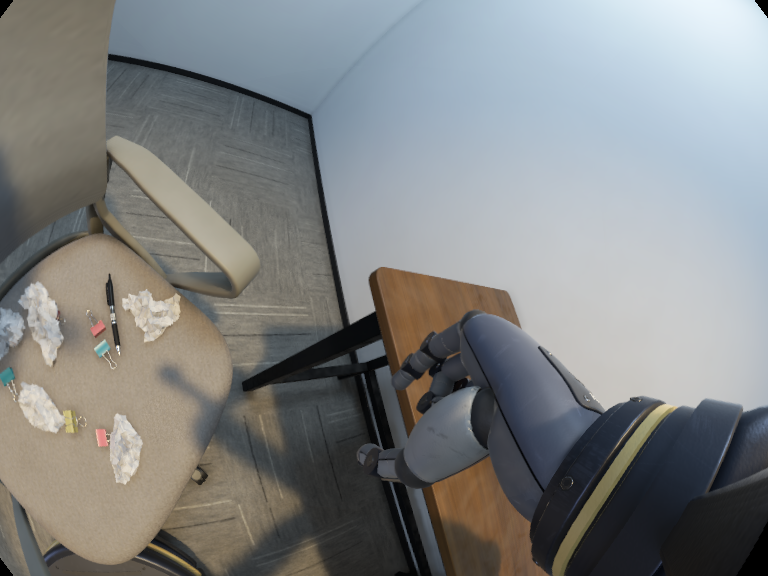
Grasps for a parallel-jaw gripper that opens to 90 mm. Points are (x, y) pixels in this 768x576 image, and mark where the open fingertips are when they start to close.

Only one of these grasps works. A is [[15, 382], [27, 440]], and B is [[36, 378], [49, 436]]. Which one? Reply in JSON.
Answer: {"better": "B", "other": "slips"}

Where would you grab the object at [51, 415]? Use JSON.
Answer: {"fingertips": [[47, 435], [48, 386]]}

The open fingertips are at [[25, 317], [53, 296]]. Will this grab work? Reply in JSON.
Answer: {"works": true}

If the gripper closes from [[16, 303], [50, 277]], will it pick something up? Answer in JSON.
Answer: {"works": false, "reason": "off_balance"}

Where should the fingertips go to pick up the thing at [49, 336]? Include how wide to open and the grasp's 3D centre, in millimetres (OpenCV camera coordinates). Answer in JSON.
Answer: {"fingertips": [[27, 332], [61, 306]], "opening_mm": 80, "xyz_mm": [-516, 48, 197]}

